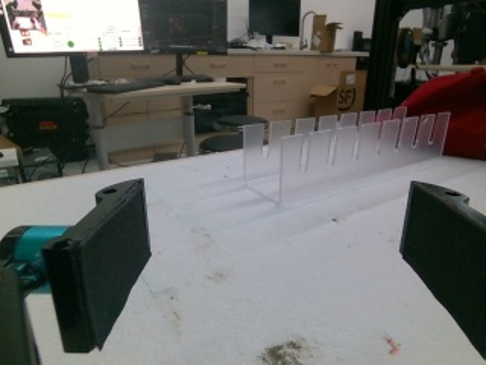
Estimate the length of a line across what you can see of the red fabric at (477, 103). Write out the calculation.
Actual size ≈ 13.1 cm
Edge pixels: (477, 67), (477, 158)
Apparent size = 158 − 67 = 91 px
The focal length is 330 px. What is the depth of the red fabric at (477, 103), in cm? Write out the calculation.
Depth = focal length × actual size / apparent size = 330 × 13.1 / 91 = 47.5 cm
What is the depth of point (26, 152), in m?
1.639
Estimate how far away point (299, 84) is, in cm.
322.7
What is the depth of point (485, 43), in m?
2.313
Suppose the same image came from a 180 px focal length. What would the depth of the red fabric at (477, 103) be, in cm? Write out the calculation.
Depth = focal length × actual size / apparent size = 180 × 13.1 / 91 = 25.9 cm
